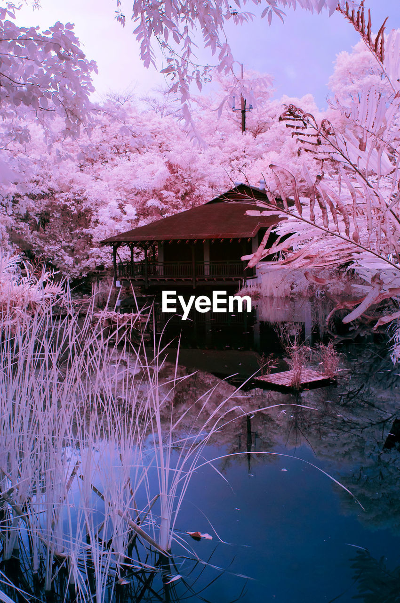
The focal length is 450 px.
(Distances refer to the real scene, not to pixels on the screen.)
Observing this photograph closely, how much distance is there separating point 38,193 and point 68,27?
1620cm

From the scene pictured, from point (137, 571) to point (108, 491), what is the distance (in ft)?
1.63

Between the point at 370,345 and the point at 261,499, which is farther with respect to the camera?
the point at 370,345

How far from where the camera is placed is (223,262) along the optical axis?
17359mm

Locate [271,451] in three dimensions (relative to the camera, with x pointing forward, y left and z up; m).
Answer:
(3.73, -0.59, -1.24)

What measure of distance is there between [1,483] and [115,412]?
0.90m

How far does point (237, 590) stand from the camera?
2189mm

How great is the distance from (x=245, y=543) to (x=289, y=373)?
12.0 ft

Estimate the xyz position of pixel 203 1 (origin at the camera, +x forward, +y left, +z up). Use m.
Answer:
(5.09, -0.04, 3.38)

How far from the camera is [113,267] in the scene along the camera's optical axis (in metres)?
22.3

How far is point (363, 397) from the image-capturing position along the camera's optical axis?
5152 millimetres

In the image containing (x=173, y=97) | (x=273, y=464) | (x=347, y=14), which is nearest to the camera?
(x=347, y=14)

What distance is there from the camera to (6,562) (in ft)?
7.57

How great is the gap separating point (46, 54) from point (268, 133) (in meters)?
23.4

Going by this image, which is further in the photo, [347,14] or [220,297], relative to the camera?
[220,297]

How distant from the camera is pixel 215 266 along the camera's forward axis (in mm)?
17062

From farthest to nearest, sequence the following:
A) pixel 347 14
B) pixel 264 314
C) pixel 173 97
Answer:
1. pixel 173 97
2. pixel 264 314
3. pixel 347 14

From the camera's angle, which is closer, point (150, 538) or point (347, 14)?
point (347, 14)

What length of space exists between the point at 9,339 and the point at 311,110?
27403 millimetres

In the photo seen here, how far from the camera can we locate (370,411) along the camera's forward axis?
4.70 meters

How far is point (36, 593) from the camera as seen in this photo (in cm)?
214

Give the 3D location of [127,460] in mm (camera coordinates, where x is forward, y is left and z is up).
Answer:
(2039, 328, -717)

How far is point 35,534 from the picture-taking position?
2.20m
